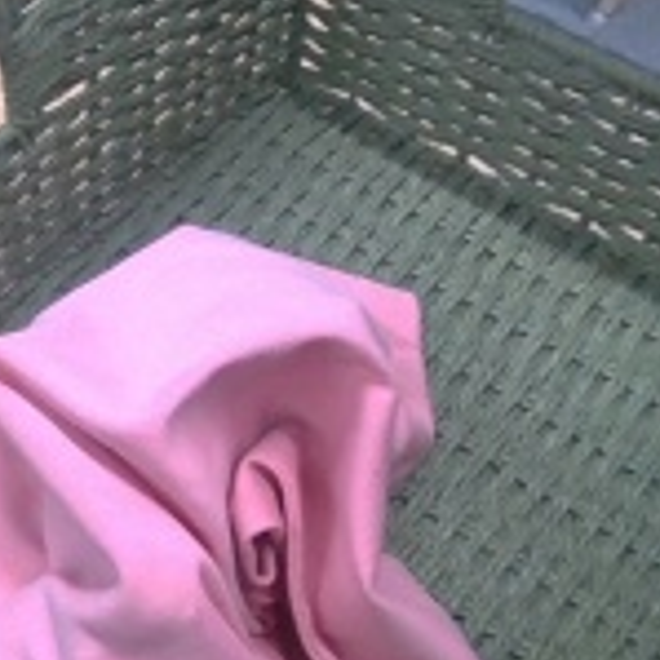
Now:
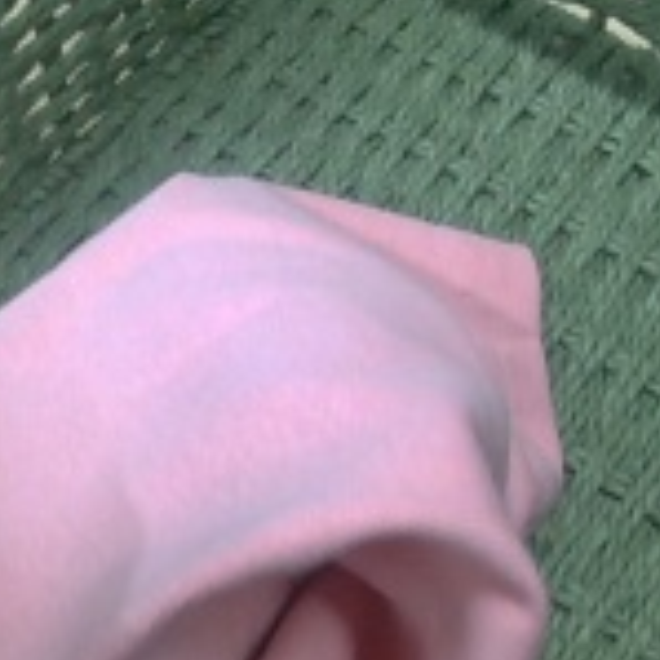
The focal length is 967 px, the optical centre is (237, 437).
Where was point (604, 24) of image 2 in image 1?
[466, 159]
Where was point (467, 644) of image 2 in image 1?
[359, 413]
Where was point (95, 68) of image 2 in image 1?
[119, 166]
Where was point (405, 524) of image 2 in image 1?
[328, 336]
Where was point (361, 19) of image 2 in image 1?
[301, 148]
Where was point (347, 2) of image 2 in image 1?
[291, 136]
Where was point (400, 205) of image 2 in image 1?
[328, 264]
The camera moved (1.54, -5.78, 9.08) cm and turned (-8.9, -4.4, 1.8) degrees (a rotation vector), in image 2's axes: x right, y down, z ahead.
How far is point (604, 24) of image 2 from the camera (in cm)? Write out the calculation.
Match in image 1: (466, 159)
Lens distortion: small
Without the rotation = (466, 159) rotated by (8.9, 4.4, -1.8) degrees = (551, -30)
Parallax in y = -30 − 24 = -54 px
Pixels from centre = -30 − 437 = -467 px
Depth = (focal length × move down − pixels from centre × move ahead) ÷ parallax = (967 × (-5.78) − (-467) × 9.08) ÷ (-54) = (-5589.26 − (-4240.36)) ÷ (-54) = -1348.9 ÷ (-54) = 25.0 cm
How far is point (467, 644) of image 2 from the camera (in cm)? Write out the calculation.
Match in image 1: (359, 413)
Lens distortion: small
Without the rotation = (359, 413) rotated by (8.9, 4.4, -1.8) degrees = (435, 254)
Parallax in y = 254 − 644 = -390 px
Pixels from centre = 254 − 437 = -183 px
Depth = (focal length × move down − pixels from centre × move ahead) ÷ parallax = (967 × (-5.78) − (-183) × 9.08) ÷ (-390) = (-5589.26 − (-1661.64)) ÷ (-390) = -3927.62 ÷ (-390) = 10.1 cm
